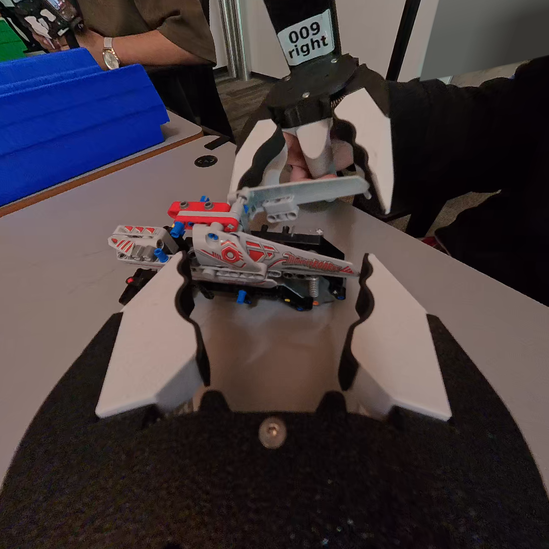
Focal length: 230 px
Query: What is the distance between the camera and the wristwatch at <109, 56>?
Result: 61.0cm
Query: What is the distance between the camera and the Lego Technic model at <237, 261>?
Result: 13.3cm
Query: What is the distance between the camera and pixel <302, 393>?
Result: 15.8cm
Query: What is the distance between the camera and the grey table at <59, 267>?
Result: 23.5cm
